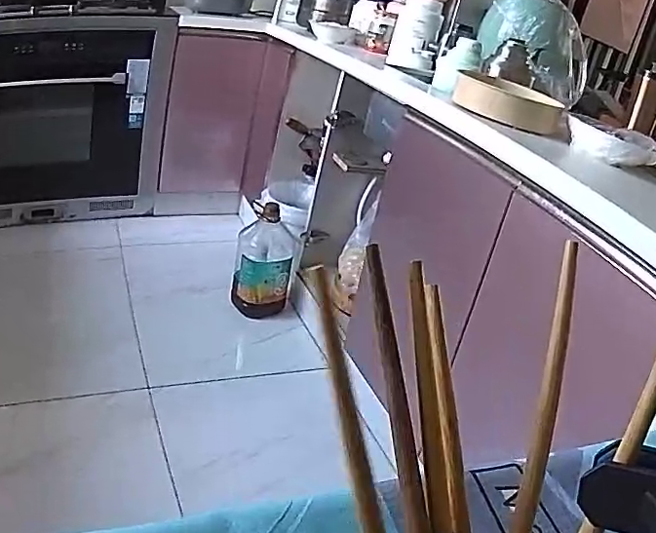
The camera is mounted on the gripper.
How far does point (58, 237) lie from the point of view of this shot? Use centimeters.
Roughly 203.1 cm.
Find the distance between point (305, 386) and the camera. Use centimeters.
Roughly 153.7 cm from the viewpoint.
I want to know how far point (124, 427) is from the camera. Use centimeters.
Its depth is about 129.3 cm.
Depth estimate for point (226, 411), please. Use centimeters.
Close to 139.7 cm.
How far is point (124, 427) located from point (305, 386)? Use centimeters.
About 48.5 cm, straight-line.
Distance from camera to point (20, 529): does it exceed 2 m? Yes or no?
no
